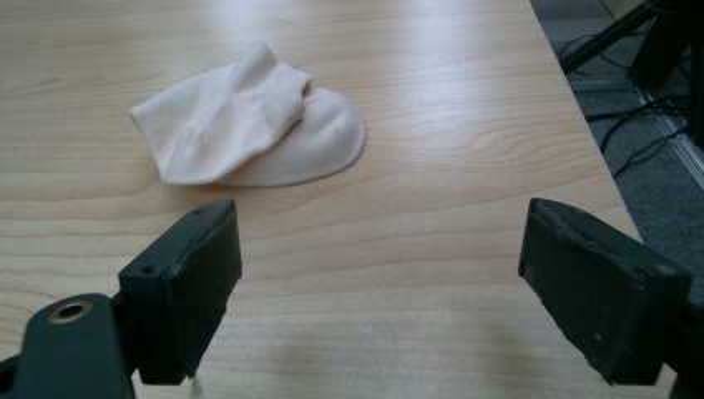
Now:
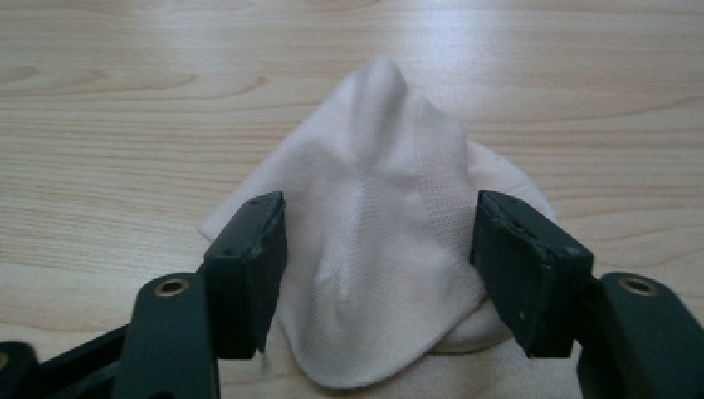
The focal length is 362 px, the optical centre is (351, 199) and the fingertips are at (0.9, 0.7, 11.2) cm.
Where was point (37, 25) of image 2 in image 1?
[63, 55]
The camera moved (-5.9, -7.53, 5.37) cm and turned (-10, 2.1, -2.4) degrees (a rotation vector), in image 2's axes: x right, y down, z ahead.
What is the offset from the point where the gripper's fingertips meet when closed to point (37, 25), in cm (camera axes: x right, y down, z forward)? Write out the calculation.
In image 1: (63, 55)
Lens distortion: small
Without the rotation = (63, 55) rotated by (10, -2.1, 2.4) degrees = (19, -45)
Shift in y = -45 - 25 = -70 px
Pixels from centre = -45 - 199 = -244 px
Depth = (focal length * move down - pixels from centre * move ahead) / shift = (362 * (-7.53) - (-244) * 5.37) / (-70) = (-2725.86 - (-1310.28)) / (-70) = -1415.58 / (-70) = 20.2 cm
Right of the camera = (x - centre x) * depth / focal length = (37 - 351) * 20.2 / 362 = -17.5 cm
Down from the camera = (y - centre y) * depth / focal length = (25 - 199) * 20.2 / 362 = -9.7 cm
From the fingertips = (right, down, depth) - fingertips = (-17.5, -9.7, 20.2) - (0.9, 0.7, 11.2) = (-18.4, -10.4, 9.0) cm
Is that point where the fingertips would close? no
